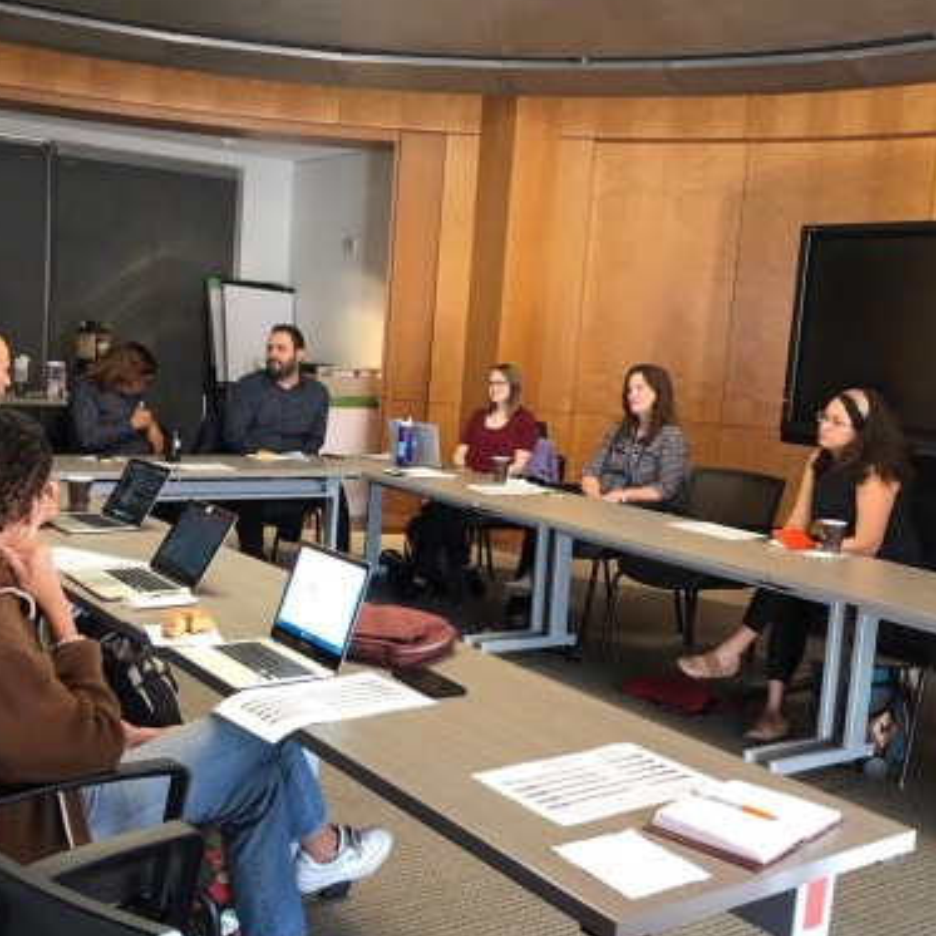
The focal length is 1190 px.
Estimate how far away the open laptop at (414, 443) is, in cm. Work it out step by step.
Endpoints: (389, 443), (440, 443)
True span ~ 25.7 cm
Span in the image = 440 - 389 = 51 px
Depth = focal length * true span / span in the image = 1190 * 25.7 / 51 = 599.7 cm
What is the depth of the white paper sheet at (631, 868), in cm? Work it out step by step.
Endpoints: (553, 848), (709, 876)
True span ~ 20.8 cm
Span in the image = sqrt((709 - 553)**2 + (876 - 848)**2) = 158 px
Depth = focal length * true span / span in the image = 1190 * 20.8 / 158 = 156.7 cm
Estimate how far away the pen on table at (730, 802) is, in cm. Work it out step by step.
Endpoints: (699, 789), (777, 819)
True span ~ 12.1 cm
Span in the image = sqrt((777 - 699)**2 + (819 - 789)**2) = 84 px
Depth = focal length * true span / span in the image = 1190 * 12.1 / 84 = 171.4 cm
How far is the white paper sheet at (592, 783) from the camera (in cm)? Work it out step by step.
Endpoints: (473, 776), (712, 782)
True span ~ 37.3 cm
Span in the image = sqrt((712 - 473)**2 + (782 - 776)**2) = 239 px
Depth = focal length * true span / span in the image = 1190 * 37.3 / 239 = 185.7 cm
